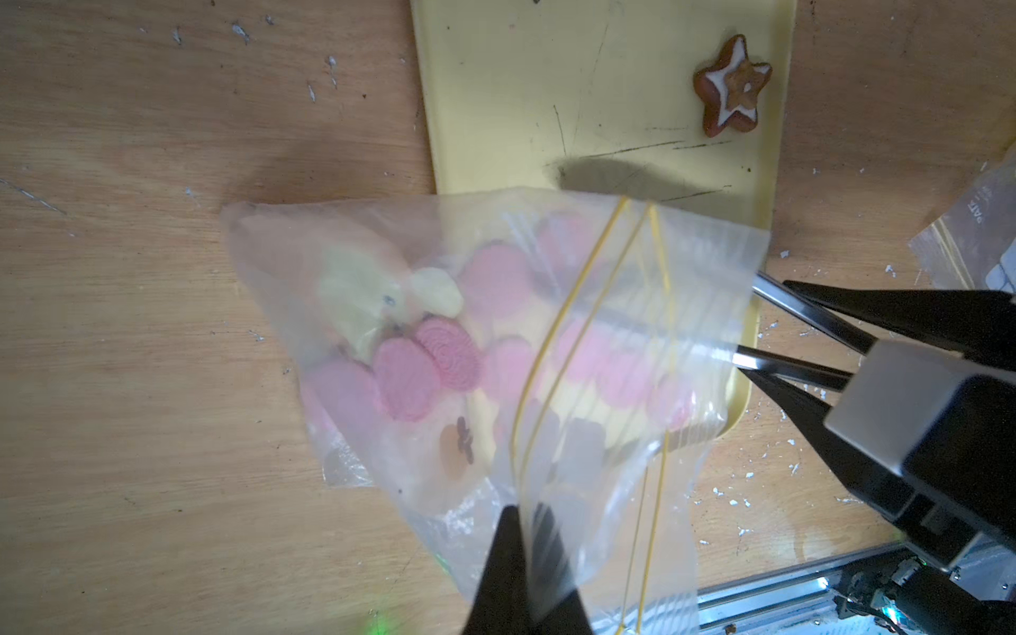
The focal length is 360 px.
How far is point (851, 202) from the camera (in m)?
0.282
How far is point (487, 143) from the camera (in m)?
0.198
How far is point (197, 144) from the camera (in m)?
0.165
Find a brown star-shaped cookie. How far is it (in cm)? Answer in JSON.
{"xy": [732, 82], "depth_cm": 22.1}
